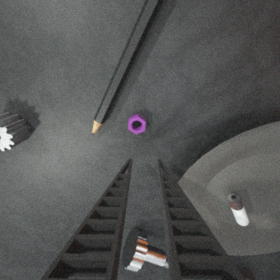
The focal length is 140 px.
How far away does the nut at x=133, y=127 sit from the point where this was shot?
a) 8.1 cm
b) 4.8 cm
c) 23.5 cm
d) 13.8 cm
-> d
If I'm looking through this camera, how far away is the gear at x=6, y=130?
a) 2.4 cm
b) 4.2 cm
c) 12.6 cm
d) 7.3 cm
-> c
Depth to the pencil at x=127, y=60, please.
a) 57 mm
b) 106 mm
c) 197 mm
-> b
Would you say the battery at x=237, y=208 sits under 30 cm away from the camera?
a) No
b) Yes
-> b
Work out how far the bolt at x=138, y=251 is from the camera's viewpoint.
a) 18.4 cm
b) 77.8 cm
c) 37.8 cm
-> a
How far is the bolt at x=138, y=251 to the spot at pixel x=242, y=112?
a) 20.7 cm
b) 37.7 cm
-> a
